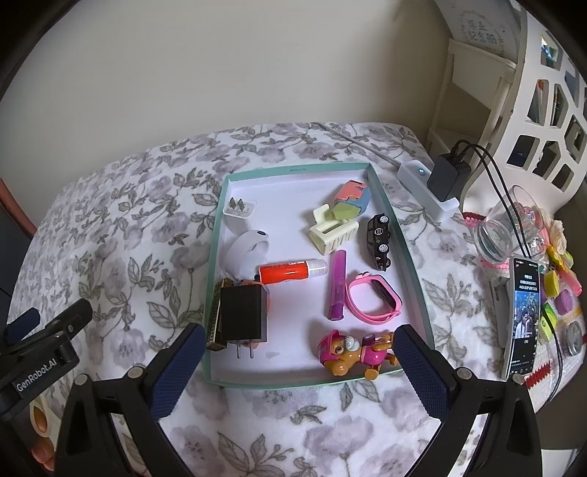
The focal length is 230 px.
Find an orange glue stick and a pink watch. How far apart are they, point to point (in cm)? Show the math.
Orange glue stick: at (290, 271), depth: about 24.5 cm
Pink watch: at (374, 295), depth: about 24.9 cm
Gap across the image: about 10.1 cm
Depth gap = 24.9 - 24.5 = 0.4 cm
Straight-line distance = sqrt(gap across the image^2 + depth gap^2) = sqrt(10.1^2 + 0.4^2) = 10.1 cm
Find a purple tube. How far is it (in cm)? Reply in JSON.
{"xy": [337, 286], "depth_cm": 24.0}
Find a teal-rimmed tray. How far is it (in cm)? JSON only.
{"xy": [411, 271], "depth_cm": 23.8}
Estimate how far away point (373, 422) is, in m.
0.18
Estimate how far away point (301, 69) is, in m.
0.37
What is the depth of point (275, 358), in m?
0.22
